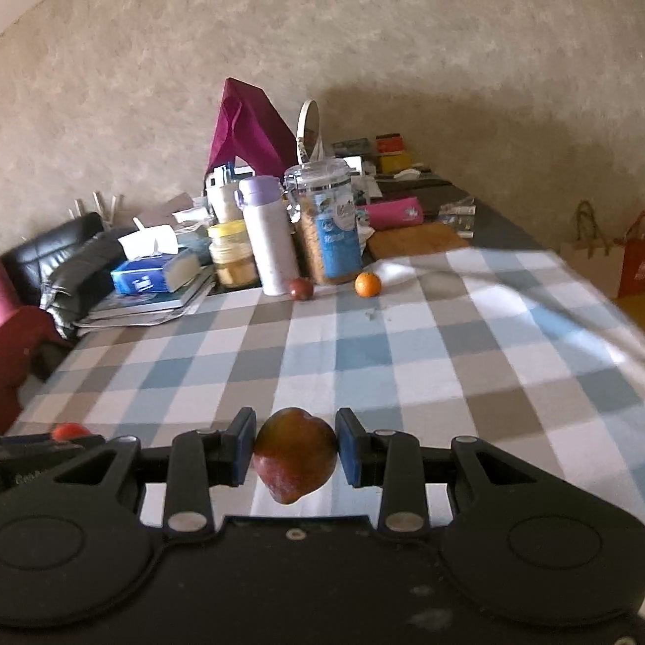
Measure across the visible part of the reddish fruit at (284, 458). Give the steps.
Real size ≈ 3.0 cm
Edges: (258, 475), (331, 428)
Apparent size = √((331 − 258)² + (475 − 428)²) = 87 px
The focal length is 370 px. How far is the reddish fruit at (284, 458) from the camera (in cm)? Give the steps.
Depth = focal length × real size / apparent size = 370 × 3.0 / 87 = 12.8 cm
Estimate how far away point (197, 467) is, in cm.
7.3
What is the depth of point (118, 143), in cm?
152.3
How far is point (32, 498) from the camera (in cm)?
5.1
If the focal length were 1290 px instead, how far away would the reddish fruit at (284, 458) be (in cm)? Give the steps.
Depth = focal length × real size / apparent size = 1290 × 3.0 / 87 = 44.5 cm
